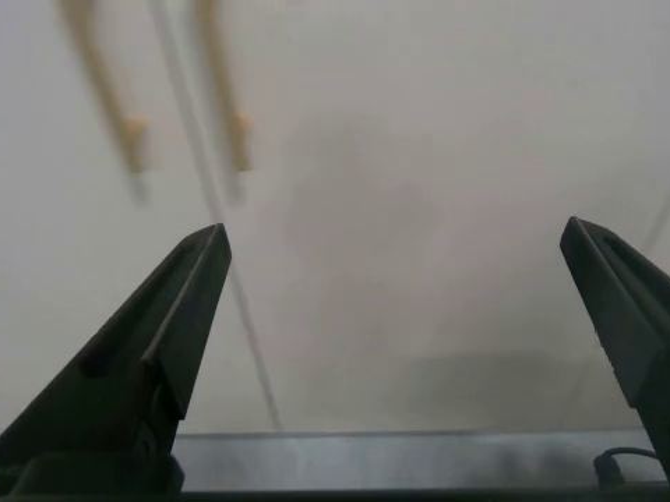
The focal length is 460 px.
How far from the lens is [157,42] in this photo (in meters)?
0.31

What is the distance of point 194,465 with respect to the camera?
2.424ft

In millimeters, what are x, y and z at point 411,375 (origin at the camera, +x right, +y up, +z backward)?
(94, -154, -549)

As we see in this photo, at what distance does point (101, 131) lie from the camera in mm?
349

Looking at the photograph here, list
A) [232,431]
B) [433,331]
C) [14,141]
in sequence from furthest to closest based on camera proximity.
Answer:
[232,431] > [433,331] > [14,141]

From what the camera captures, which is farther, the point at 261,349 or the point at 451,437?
the point at 451,437

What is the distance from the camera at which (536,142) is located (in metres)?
0.34

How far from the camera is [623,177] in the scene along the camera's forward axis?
36.0cm

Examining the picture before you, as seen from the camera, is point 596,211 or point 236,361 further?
point 236,361

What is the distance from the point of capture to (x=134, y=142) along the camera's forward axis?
355mm

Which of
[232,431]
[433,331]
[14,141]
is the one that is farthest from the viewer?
[232,431]

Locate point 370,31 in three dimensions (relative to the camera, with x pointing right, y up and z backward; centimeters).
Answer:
(2.4, 14.5, -29.6)

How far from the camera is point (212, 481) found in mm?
724

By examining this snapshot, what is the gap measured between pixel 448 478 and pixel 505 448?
11.3 cm

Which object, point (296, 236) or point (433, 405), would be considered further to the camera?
point (433, 405)

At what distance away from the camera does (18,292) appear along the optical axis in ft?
1.52

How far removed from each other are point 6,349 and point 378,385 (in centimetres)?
43.0

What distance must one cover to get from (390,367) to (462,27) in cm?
37.8

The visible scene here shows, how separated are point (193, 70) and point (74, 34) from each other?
0.245ft

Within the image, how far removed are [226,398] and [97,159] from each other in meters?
0.35

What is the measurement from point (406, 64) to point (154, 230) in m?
0.26

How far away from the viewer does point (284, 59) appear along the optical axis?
0.31 metres

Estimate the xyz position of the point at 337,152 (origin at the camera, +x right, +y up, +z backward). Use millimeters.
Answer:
(2, 77, -355)
